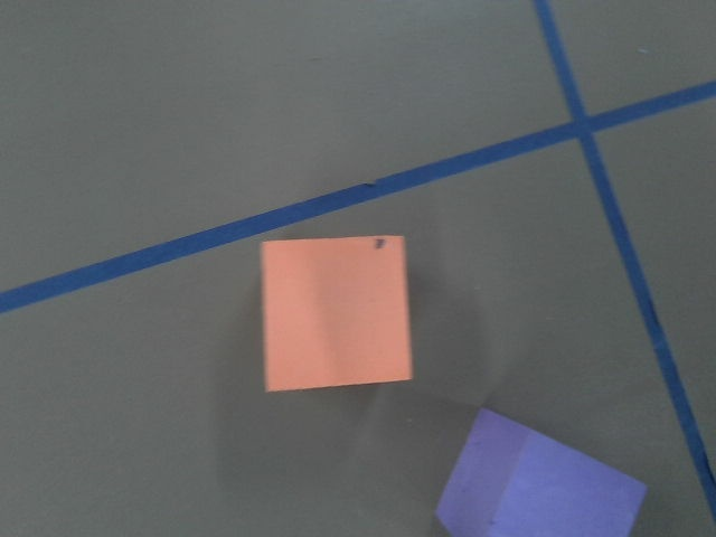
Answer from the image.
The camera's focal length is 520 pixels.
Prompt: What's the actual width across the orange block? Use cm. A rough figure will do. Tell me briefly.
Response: 6 cm wide.

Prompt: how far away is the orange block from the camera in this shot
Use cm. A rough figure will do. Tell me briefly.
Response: About 22 cm.

